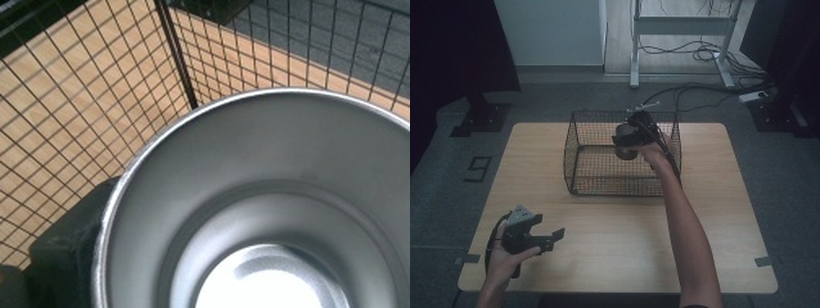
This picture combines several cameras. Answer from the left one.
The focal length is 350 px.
depth of the spot at [176, 75]
38.8 cm or so.
Give me the depth of the spot at [25, 123].
Roughly 38.5 cm.
From the camera, how far is the spot at [72, 264]?
Roughly 6.4 cm.
depth of the spot at [59, 189]
Roughly 32.2 cm.
What's the depth to the spot at [311, 74]?
It's 35.2 cm away.
Is distance camera to the spot at [85, 21] smaller than 100 cm? Yes or no?
Yes
Depth of the spot at [125, 140] from the viewer?
Somewhere near 34.3 cm.
